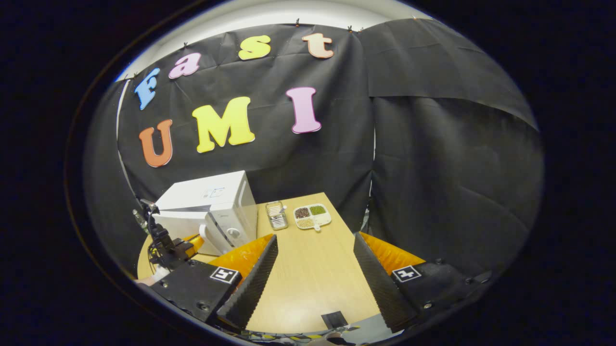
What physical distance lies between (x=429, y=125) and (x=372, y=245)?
0.720m

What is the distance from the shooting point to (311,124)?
2.721 feet

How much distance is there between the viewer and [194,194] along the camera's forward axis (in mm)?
479

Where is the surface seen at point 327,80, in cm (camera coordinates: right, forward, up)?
(10.0, 72.5, 63.5)

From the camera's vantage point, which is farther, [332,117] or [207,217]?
[332,117]

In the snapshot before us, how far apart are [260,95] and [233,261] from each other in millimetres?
889

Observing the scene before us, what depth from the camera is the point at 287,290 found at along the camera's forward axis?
34.9 centimetres

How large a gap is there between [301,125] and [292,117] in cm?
7.1

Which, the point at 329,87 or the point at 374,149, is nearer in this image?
the point at 329,87

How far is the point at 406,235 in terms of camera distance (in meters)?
0.801

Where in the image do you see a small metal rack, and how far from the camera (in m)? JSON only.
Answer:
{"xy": [276, 215], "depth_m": 0.660}

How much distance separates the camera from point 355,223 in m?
1.273

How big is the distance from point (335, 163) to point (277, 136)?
398mm

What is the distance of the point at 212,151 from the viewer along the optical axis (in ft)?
2.504

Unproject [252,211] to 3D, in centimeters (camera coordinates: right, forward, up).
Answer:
(-26.3, 65.7, -17.9)

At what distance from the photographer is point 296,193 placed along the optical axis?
3.241ft

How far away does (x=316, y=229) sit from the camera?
2.002 ft

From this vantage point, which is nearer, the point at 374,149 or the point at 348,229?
the point at 348,229
